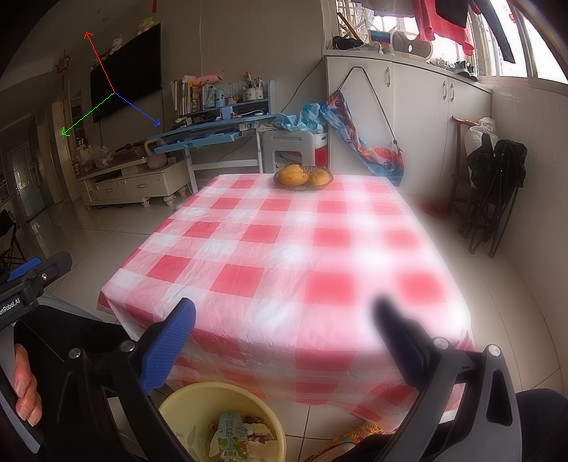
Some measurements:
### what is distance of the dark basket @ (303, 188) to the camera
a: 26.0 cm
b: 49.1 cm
b

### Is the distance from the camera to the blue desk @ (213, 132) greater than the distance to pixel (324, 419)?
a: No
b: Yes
b

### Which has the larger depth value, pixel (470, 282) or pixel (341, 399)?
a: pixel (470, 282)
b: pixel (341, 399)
a

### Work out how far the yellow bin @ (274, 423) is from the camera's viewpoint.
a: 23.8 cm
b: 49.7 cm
a

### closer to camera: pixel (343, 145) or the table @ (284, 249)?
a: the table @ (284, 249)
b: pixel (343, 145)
a

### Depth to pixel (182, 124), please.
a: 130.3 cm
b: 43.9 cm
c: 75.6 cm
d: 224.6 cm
a

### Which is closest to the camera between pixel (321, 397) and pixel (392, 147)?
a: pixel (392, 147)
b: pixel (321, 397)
b

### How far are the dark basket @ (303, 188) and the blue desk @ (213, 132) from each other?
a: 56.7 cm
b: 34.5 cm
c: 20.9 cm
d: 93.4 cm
d

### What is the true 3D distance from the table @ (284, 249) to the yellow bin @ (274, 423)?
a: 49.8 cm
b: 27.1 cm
b

